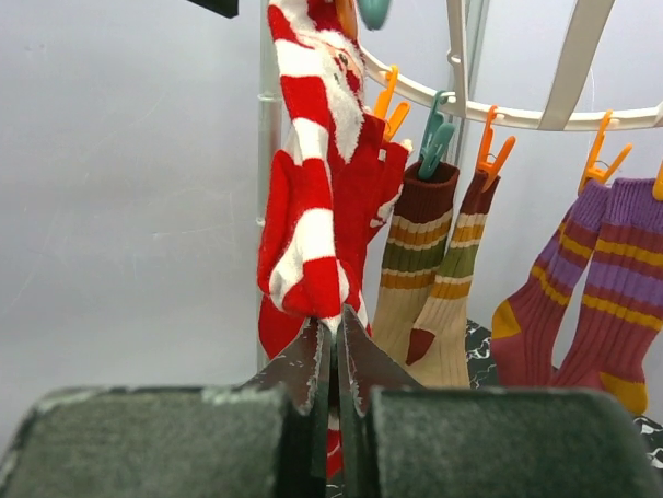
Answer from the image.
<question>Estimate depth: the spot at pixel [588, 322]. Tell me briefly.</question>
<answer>It's about 14.8 inches away.</answer>
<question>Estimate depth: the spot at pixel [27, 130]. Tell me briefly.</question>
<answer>It's about 16.6 inches away.</answer>
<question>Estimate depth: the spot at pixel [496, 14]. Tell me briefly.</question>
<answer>It's about 25.7 inches away.</answer>
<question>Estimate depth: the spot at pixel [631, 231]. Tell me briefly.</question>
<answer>It's about 13.3 inches away.</answer>
